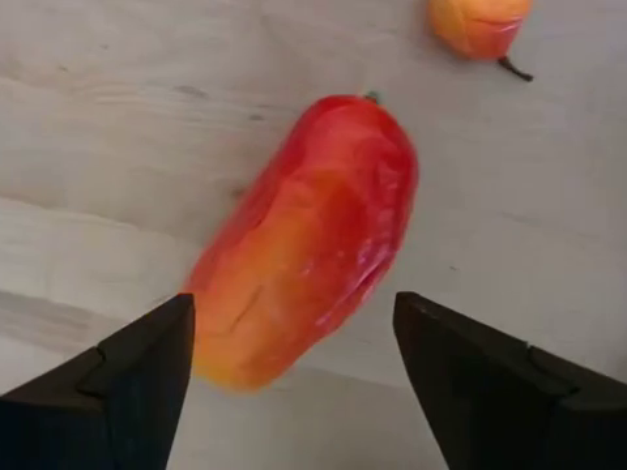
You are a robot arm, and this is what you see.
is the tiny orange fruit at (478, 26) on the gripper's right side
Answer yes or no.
Yes
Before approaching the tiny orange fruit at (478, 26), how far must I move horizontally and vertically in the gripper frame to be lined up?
Right: 0.068 m, then up: 0.073 m
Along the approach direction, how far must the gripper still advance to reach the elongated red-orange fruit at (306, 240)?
0.032 m
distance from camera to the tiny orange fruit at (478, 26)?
0.145 m
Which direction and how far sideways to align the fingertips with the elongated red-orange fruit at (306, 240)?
Right: 0.007 m
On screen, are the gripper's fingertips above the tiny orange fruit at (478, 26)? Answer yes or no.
No
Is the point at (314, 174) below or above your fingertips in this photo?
Above
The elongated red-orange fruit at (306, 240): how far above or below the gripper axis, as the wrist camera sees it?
Up: 0.006 m
